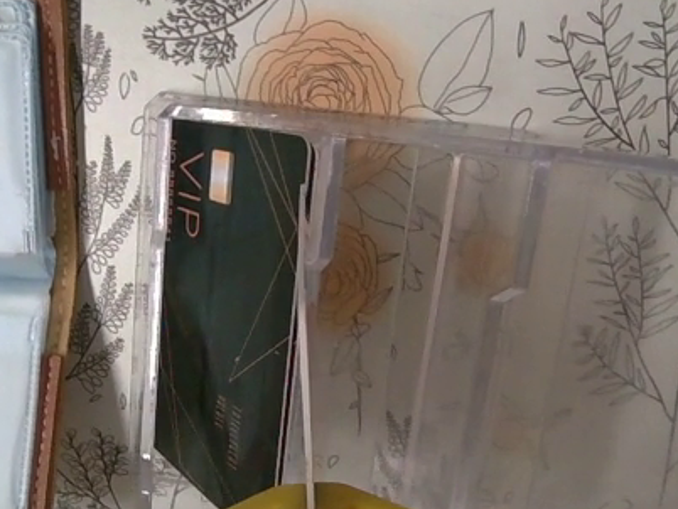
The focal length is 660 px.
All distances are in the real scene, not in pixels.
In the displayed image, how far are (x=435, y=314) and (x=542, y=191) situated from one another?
4.0cm

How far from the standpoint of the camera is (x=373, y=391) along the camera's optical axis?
175 millimetres

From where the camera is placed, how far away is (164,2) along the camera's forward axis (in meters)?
0.159

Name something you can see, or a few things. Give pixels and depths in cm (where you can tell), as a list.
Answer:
- clear plastic tray [567, 369]
- dark card [238, 319]: 13.5 cm

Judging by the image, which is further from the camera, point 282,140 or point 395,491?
point 395,491

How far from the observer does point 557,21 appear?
0.511 ft

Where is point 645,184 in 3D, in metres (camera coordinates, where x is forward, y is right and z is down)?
(0.162, 0.073, -0.017)

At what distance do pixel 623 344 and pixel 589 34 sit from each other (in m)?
0.076

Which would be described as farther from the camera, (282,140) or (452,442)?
(452,442)

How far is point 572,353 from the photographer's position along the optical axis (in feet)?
0.560

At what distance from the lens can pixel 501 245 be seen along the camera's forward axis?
0.166 m

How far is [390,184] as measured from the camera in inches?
6.48

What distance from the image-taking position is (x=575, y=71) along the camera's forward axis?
6.21 inches

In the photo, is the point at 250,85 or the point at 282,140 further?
the point at 250,85

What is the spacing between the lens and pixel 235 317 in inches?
5.34

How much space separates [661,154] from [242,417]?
0.115m

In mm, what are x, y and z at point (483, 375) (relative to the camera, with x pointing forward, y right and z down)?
(173, 37, 31)

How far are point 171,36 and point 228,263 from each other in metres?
0.063
